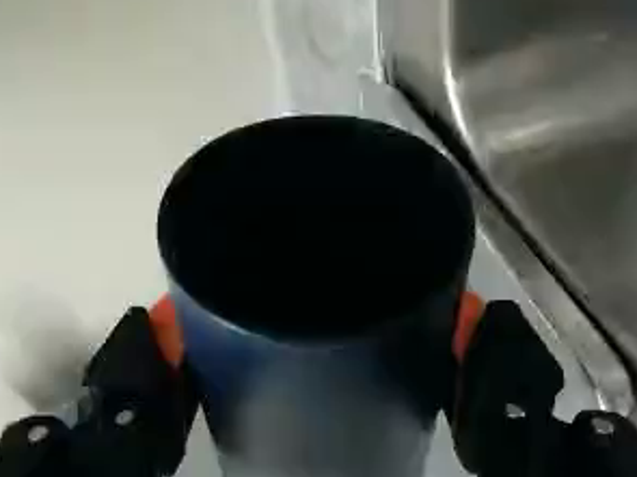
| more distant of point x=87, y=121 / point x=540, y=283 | point x=87, y=121 |
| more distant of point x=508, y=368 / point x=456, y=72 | point x=456, y=72 |
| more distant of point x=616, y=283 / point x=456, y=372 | point x=616, y=283 |
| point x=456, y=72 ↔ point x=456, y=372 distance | 9.6 inches |
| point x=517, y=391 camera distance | 4.9 inches |
